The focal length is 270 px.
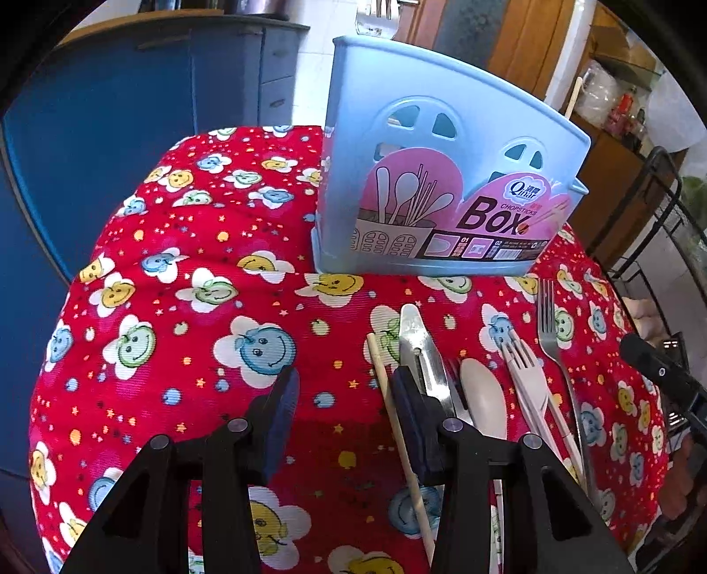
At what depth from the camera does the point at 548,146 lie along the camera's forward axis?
96 mm

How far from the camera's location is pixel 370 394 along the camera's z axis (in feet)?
0.41

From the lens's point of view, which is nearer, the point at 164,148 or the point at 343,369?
the point at 343,369

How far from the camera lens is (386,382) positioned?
0.419 feet

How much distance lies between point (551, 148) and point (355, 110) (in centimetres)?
10.6

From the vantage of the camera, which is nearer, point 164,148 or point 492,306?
point 492,306

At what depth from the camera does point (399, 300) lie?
0.15 meters

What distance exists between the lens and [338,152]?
0.360 ft

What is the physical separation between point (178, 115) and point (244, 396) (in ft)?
2.15

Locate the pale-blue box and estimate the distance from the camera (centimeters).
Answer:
(442, 186), 11.7 centimeters

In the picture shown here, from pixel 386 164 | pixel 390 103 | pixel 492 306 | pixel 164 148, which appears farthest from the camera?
pixel 164 148

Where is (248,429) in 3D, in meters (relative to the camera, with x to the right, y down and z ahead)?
(-0.030, 0.039, 0.073)

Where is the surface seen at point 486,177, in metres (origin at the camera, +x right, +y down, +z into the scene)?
(0.068, -0.062, 0.112)

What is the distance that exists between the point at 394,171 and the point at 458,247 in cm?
6.9

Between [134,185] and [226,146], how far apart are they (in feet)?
1.04

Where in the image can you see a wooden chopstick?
[396,425]

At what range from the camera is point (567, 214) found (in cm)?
14.8

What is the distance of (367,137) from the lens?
0.10 meters

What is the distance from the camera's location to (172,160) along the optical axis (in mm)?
244
